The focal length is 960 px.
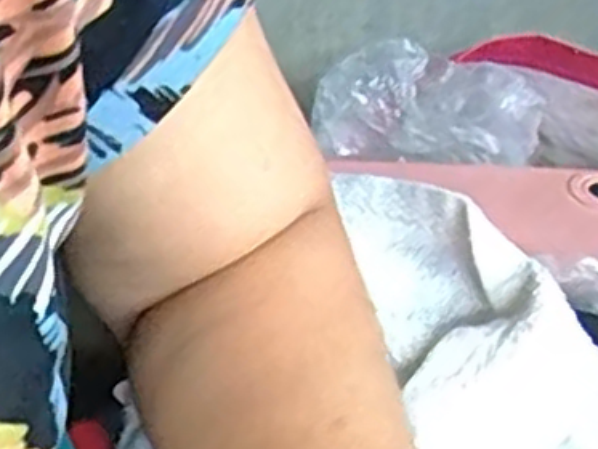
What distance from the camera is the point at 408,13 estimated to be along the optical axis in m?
0.569

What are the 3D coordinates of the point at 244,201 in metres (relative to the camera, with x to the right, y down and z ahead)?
(-0.015, -0.007, 0.269)

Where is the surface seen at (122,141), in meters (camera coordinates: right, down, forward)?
(-0.043, -0.020, 0.235)

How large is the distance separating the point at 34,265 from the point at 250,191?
0.075 meters

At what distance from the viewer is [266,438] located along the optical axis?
0.245 m

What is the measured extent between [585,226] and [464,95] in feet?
0.281

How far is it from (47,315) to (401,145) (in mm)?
280

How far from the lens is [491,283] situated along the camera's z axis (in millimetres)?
360

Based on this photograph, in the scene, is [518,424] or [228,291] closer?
[228,291]

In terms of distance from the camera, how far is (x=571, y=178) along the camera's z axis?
0.428 metres

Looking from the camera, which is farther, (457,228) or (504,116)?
(504,116)

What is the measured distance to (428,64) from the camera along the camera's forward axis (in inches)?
18.81

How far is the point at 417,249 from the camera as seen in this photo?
1.260 feet

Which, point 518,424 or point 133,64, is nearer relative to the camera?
point 133,64

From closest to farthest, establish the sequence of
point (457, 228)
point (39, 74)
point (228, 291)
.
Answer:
point (39, 74) < point (228, 291) < point (457, 228)

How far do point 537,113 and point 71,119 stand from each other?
0.278 metres

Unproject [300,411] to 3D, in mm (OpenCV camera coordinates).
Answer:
(0, 49, 249)

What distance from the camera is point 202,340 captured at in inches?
10.65

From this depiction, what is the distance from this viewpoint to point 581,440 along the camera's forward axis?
1.076ft

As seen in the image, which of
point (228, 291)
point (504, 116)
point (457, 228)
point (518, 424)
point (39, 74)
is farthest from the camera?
point (504, 116)

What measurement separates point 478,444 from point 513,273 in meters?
0.066

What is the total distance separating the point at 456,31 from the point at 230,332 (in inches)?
14.91

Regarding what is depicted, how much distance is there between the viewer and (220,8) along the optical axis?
222 millimetres
